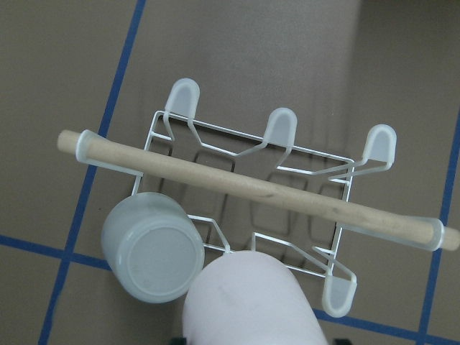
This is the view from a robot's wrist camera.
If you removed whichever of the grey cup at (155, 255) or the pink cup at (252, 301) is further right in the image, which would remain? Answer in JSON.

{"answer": "the grey cup"}

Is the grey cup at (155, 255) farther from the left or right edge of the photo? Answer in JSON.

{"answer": "right"}

